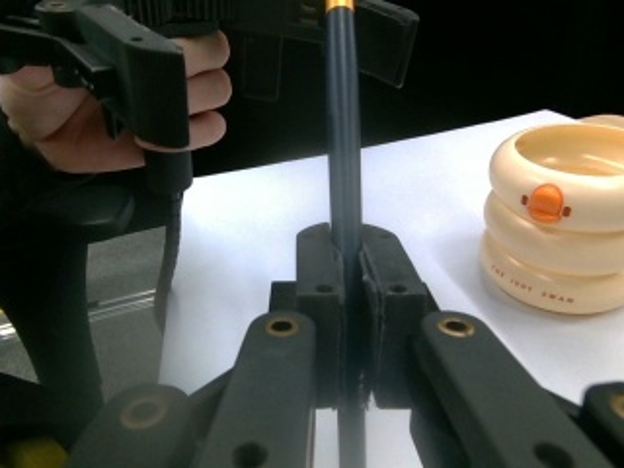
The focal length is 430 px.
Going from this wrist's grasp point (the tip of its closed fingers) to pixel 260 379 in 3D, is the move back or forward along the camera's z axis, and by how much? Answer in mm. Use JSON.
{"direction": "back", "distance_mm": 54}

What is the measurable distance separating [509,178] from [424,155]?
264mm

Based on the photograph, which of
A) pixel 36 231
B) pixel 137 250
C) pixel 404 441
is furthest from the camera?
pixel 137 250

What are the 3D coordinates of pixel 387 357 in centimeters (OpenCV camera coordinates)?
(1.4, 2.3, 7.8)

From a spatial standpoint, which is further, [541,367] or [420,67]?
[420,67]

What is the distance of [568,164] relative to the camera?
297mm

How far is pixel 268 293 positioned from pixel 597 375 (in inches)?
8.64

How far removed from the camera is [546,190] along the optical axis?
0.24 meters

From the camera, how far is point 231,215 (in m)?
0.45

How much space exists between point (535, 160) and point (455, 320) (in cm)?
26.8

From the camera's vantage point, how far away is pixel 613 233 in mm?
239

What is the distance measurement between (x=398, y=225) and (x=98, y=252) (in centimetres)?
182.1

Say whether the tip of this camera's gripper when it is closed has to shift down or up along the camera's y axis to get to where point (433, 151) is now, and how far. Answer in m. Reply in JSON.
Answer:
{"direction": "up", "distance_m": 0.108}

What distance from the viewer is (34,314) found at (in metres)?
0.42

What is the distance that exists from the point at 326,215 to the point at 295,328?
1.168 ft

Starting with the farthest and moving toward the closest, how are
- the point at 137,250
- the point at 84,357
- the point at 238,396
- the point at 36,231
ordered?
1. the point at 137,250
2. the point at 84,357
3. the point at 36,231
4. the point at 238,396

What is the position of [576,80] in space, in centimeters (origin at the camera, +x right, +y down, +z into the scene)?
(61.8, -35.8, 99.2)

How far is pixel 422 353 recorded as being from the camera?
69 millimetres

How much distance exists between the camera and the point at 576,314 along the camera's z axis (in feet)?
0.91

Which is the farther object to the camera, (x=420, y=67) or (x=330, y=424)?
(x=420, y=67)

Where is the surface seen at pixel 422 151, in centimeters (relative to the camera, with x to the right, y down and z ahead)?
(13.6, -10.3, 52.7)

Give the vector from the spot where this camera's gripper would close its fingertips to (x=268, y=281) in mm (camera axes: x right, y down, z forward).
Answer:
(-43, 33, 234)

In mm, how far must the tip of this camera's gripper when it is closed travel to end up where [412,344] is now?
42

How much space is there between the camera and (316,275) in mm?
84

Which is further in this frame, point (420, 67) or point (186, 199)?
point (420, 67)

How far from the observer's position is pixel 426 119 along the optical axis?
936 mm

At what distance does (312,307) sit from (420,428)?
28 millimetres
